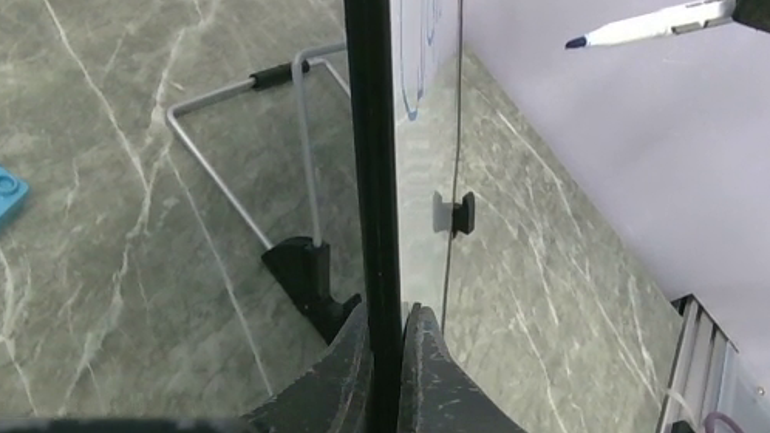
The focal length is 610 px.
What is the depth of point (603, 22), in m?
0.59
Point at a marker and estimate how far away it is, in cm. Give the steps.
Pixel: (708, 13)
Edges: (566, 44), (733, 7)
Size in the image = √((733 - 566)² + (44 - 7)²) = 171 px
Real size ≈ 5.9 cm
Depth = focal length × real size / size in the image = 610 × 5.9 / 171 = 21.0 cm
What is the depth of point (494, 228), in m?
0.52
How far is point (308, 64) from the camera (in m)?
0.45
